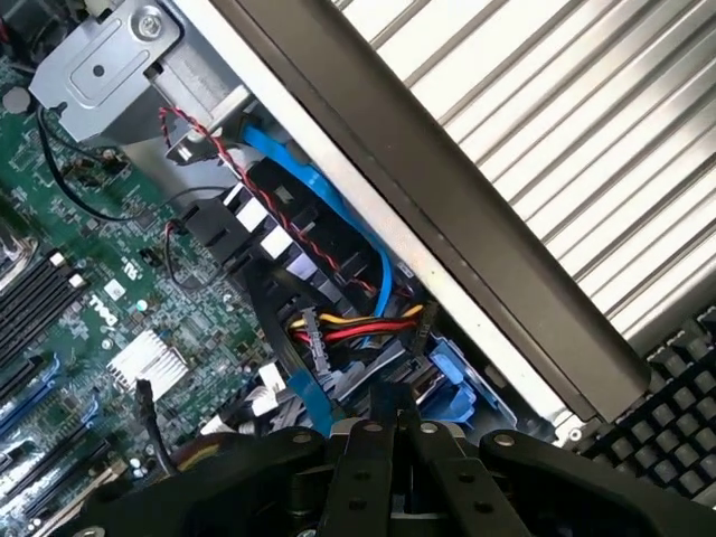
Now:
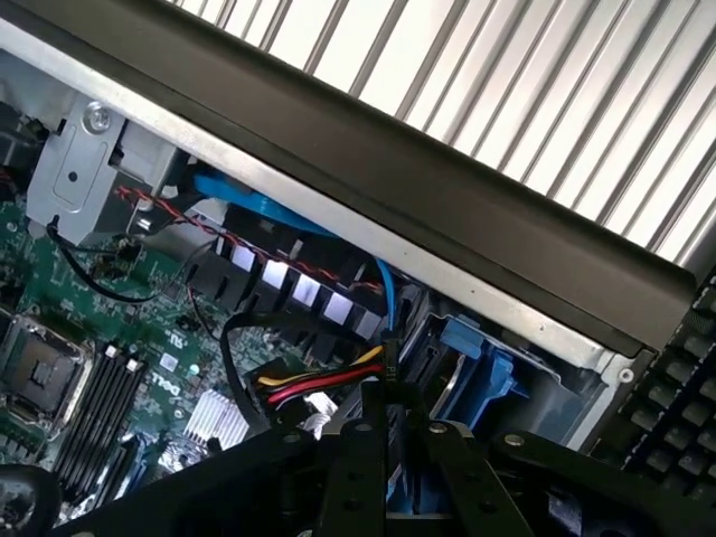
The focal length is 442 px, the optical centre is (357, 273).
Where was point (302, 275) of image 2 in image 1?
[303, 254]
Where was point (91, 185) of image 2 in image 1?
[115, 87]
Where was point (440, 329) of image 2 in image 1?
[429, 347]
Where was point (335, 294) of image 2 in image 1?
[327, 282]
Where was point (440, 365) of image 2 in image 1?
[418, 379]
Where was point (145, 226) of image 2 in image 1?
[185, 156]
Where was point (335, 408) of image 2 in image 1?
[282, 386]
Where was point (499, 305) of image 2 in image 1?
[495, 344]
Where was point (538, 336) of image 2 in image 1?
[517, 380]
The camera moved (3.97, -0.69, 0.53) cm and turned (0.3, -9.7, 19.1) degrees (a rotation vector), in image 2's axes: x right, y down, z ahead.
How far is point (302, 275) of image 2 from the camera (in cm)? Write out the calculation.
Match in image 1: (303, 254)
Lens distortion: small
Corrected for the turn = (303, 254) rotated by (-0.3, 9.7, -19.1) degrees = (374, 263)
Shift in x = 374 - 302 = 72 px
Pixels from centre = 374 - 357 = 17 px
Depth = (focal length * move right - pixels from centre * move ahead) / shift = (442 * 3.97 - 17 * 0.53) / 72 = (1754.74 - 9.01) / 72 = 1745.73 / 72 = 24.2 cm
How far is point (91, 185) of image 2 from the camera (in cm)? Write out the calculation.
Match in image 1: (115, 87)
Lens distortion: small
Corrected for the turn = (115, 87) rotated by (-0.3, 9.7, -19.1) degrees = (162, 175)
Shift in x = 162 - 91 = 71 px
Pixels from centre = 162 - 357 = -195 px
Depth = (focal length * move right - pixels from centre * move ahead) / shift = (442 * 3.97 - (-195) * 0.53) / 71 = (1754.74 - (-103.35)) / 71 = 1858.09 / 71 = 26.2 cm
